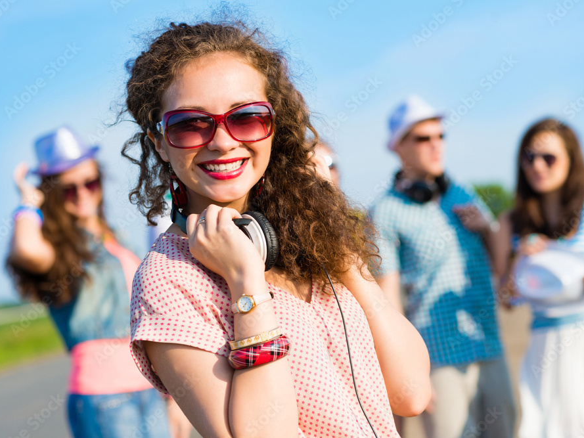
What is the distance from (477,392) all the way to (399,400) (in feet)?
7.62

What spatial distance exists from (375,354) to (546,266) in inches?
100

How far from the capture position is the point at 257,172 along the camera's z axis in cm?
176

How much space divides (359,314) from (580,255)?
2751 millimetres

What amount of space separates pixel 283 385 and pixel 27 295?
2966mm

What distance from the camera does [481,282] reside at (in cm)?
404

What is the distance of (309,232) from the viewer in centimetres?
184

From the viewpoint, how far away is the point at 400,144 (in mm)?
4427

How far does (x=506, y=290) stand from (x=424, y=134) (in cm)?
133

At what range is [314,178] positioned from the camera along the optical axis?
198cm

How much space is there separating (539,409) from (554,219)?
4.39 feet

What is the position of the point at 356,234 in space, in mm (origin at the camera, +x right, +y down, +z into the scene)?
(226, 55, 1987)

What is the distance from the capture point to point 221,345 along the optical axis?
57.1 inches

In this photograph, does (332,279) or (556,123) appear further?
(556,123)

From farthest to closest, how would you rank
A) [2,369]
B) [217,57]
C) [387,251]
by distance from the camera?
[2,369], [387,251], [217,57]

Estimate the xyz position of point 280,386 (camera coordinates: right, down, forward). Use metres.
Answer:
(-0.03, 0.42, 1.41)

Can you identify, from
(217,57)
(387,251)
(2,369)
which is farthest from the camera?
(2,369)

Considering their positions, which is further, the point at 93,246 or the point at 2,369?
the point at 2,369

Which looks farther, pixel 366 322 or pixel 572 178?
pixel 572 178

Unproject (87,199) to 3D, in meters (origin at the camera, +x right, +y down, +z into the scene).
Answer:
(-1.50, -0.14, 4.17)

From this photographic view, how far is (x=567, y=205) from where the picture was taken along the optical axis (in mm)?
4074

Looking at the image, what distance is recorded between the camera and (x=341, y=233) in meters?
1.90

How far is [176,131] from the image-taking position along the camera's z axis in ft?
5.40
